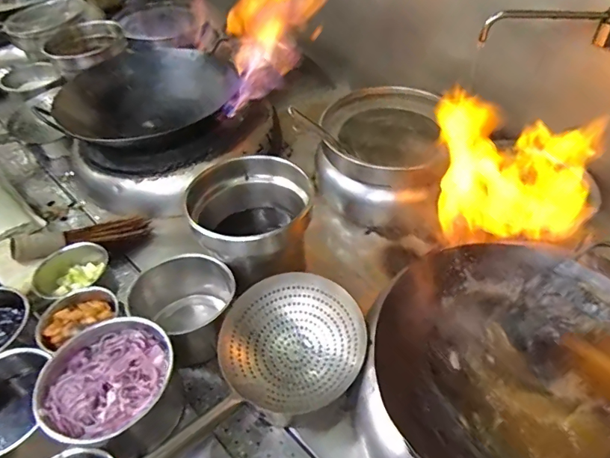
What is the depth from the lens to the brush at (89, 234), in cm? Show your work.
Opposite edges: (10, 251), (151, 226)
Actual span parallel to the image plane ≈ 27.9 cm
Span in the image = sqrt((151 - 10)^2 + (251 - 226)^2) = 143 px
Focal length ≈ 430 px
Depth = focal length * actual span / span in the image = 430 * 27.9 / 143 = 83.9 cm
